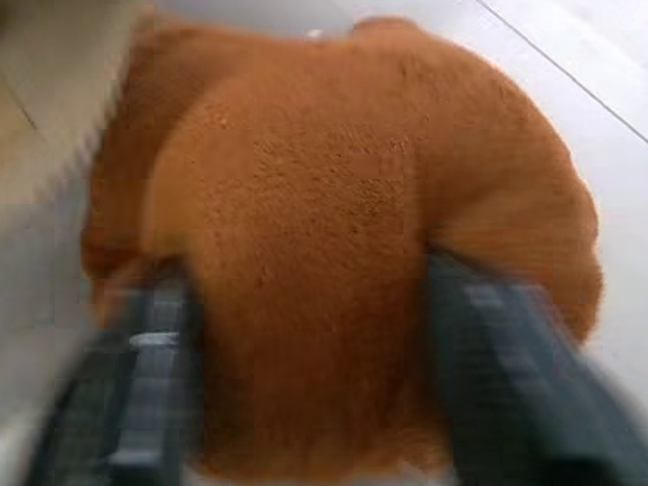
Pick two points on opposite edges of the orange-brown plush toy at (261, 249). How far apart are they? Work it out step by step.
True span ≈ 8.5 cm
Endpoints: (81, 248), (595, 252)
Apparent span = sqrt((595 - 81)^2 + (252 - 248)^2) = 514 px
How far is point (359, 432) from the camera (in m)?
0.089
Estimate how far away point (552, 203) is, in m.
0.098
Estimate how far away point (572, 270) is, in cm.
9.7
